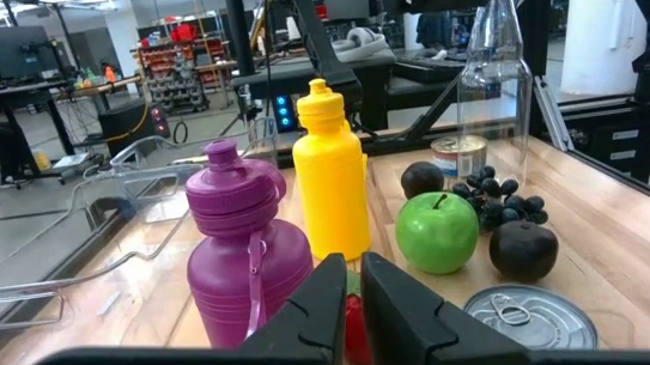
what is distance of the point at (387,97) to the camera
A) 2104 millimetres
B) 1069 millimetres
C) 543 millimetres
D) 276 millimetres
B
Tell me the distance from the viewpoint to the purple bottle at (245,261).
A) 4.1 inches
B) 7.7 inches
B
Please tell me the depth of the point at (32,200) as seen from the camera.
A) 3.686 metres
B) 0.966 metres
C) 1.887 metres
A
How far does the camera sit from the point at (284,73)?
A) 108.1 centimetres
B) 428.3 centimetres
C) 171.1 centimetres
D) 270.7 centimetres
A
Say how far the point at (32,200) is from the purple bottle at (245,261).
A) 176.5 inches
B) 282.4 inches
A
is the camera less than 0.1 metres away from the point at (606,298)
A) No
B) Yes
A
